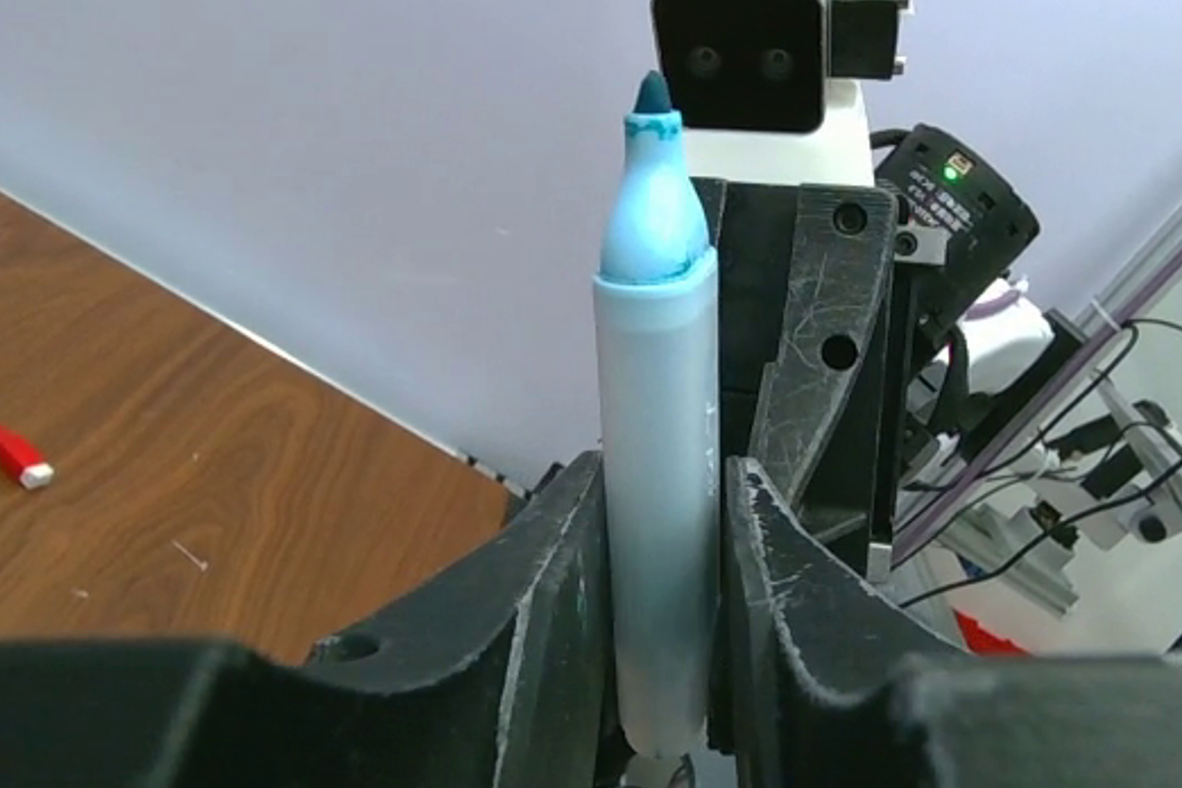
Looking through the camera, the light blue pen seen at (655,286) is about 11.2 cm away.
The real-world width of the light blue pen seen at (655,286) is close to 1.6 cm.
